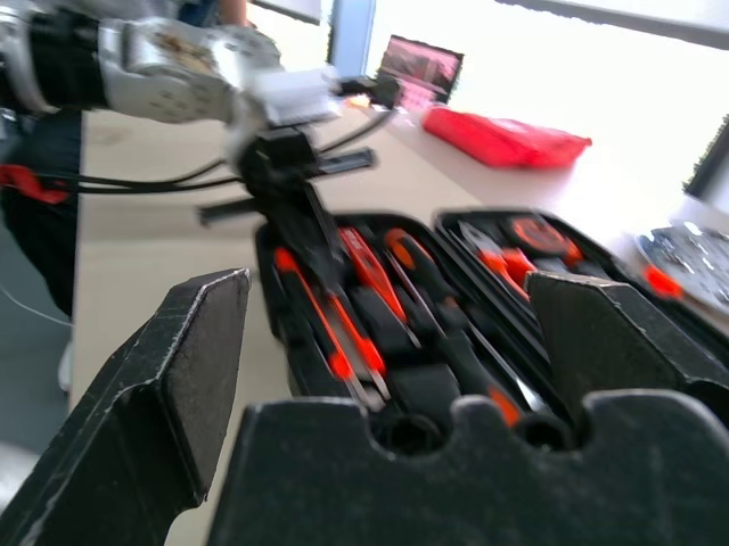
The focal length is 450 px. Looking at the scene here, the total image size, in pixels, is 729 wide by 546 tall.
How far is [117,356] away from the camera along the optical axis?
0.205 feet

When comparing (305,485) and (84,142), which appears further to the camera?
(84,142)

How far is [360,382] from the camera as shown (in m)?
0.22

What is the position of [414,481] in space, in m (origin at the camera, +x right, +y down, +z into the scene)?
(0.005, 0.021, 0.043)

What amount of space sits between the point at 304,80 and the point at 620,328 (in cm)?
21.9

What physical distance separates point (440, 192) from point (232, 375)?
443 mm

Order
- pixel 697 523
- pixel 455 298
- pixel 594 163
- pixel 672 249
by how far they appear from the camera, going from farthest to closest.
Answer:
pixel 594 163 → pixel 672 249 → pixel 455 298 → pixel 697 523

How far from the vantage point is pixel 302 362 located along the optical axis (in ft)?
0.71

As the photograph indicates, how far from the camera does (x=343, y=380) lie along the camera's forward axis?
0.711ft

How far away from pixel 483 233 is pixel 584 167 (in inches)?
16.52

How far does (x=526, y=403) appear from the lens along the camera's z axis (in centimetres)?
22.7

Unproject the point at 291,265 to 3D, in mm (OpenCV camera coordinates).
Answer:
(-41, -3, 272)

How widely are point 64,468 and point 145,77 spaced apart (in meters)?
0.29

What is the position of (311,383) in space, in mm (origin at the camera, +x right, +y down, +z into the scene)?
(-22, 54, 209)

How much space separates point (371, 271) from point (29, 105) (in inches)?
9.65

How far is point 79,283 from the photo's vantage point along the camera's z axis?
0.29 meters

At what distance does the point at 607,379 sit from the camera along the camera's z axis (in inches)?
2.87

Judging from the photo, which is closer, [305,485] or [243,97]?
[305,485]

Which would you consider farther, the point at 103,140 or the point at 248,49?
the point at 103,140

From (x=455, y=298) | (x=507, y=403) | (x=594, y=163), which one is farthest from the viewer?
(x=594, y=163)

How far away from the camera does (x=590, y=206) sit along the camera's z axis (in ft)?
1.81

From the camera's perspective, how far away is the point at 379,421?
0.05 meters

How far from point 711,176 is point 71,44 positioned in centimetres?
94.7
